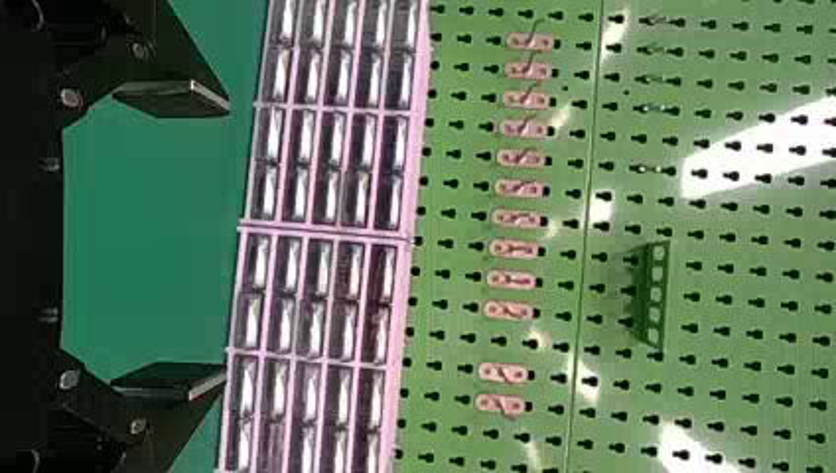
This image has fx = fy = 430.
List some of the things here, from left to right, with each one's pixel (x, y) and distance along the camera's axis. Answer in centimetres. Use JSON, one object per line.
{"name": "pink storage rack", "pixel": [318, 314], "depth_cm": 54.7}
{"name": "green metal bracket", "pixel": [653, 259], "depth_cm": 65.0}
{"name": "green pegboard", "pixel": [657, 296], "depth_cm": 63.8}

